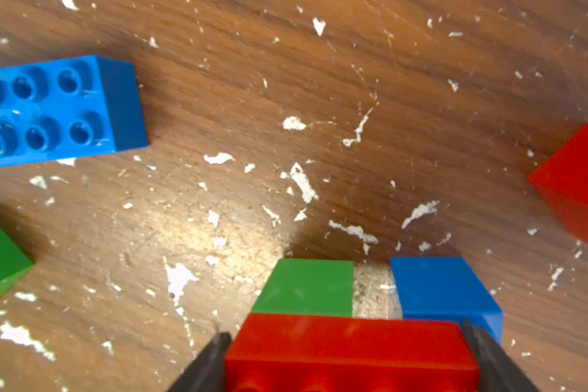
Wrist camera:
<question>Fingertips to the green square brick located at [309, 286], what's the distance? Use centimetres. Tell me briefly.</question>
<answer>Looks like 2.4 cm.</answer>
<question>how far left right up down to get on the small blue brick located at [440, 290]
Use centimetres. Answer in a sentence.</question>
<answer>Move 3.5 cm right and 0.1 cm up to align with the small blue brick located at [440, 290].</answer>
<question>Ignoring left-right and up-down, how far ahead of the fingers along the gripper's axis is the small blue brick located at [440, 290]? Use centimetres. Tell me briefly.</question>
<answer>Roughly 2.2 cm.</answer>
